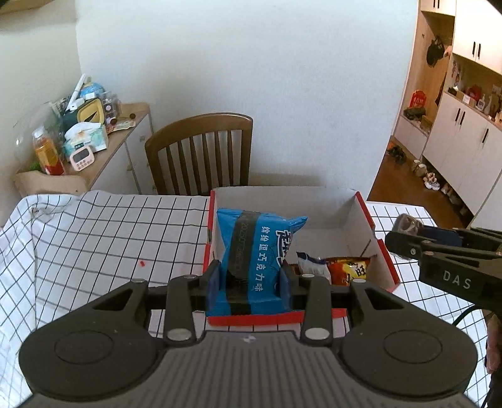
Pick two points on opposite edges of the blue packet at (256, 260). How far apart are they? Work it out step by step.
Physical span: about 6.3 cm
Opposite edges: (251, 313), (262, 213)
Apparent span = sqrt((262 - 251)^2 + (313 - 213)^2) = 101 px
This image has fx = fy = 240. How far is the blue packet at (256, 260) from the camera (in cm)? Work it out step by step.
Distance from the camera = focal length * physical span / apparent span = 240 * 6.3 / 101 = 15.0 cm
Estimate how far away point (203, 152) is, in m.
0.97
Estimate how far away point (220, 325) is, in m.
0.33
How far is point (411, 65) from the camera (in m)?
1.91
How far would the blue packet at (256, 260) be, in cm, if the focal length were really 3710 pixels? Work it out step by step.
Distance from the camera = focal length * physical span / apparent span = 3710 * 6.3 / 101 = 231.4 cm
